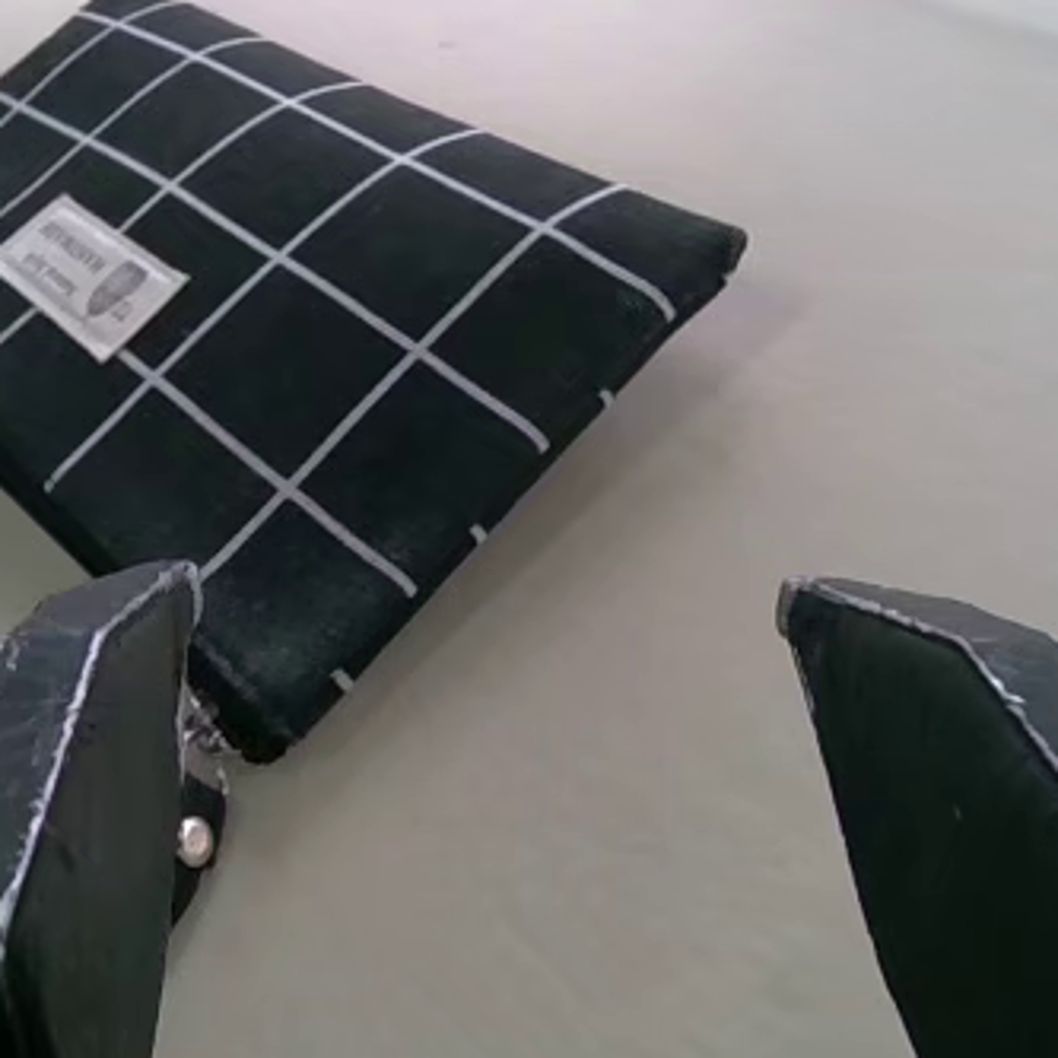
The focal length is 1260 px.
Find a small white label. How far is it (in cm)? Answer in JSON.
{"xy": [65, 262], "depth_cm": 28.0}
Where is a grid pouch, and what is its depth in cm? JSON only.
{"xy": [262, 325], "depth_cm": 25.3}
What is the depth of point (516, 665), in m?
0.210
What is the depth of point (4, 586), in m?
0.249
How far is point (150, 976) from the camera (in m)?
0.078
